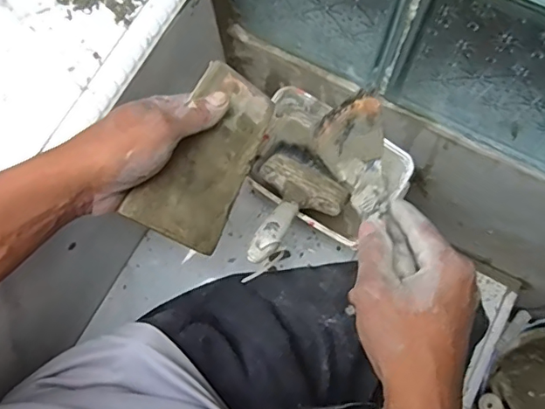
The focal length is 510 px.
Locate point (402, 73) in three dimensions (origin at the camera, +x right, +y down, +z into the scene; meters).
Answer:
(0.119, -0.120, 0.458)

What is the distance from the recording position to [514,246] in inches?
26.92

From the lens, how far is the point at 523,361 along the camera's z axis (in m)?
0.927

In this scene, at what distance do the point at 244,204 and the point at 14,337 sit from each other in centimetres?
27.3

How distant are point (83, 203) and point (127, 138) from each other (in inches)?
2.24

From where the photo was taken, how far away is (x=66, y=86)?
1.311 feet

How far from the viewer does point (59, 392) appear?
1.388 ft

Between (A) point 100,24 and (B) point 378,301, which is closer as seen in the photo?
(B) point 378,301

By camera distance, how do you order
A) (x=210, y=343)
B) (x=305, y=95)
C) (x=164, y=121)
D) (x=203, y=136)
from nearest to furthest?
1. (x=164, y=121)
2. (x=203, y=136)
3. (x=210, y=343)
4. (x=305, y=95)

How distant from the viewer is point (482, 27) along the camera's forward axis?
1.179 feet

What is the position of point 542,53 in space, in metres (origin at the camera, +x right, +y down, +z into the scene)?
(0.192, -0.107, 0.349)

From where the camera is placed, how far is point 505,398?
0.807m

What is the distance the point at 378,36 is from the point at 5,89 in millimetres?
306

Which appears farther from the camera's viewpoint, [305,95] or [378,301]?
[305,95]

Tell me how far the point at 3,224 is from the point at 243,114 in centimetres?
18.9

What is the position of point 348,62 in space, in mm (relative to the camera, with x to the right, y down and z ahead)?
(74, -138, 486)

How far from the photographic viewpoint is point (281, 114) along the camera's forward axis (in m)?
0.591

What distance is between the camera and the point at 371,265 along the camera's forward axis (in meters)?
0.326

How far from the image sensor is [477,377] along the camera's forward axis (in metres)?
0.772

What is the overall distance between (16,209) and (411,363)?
0.861 feet

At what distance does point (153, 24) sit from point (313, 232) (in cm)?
29.8

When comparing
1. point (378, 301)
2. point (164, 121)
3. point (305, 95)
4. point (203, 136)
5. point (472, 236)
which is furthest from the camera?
point (472, 236)

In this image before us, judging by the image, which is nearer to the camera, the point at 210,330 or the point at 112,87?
the point at 112,87
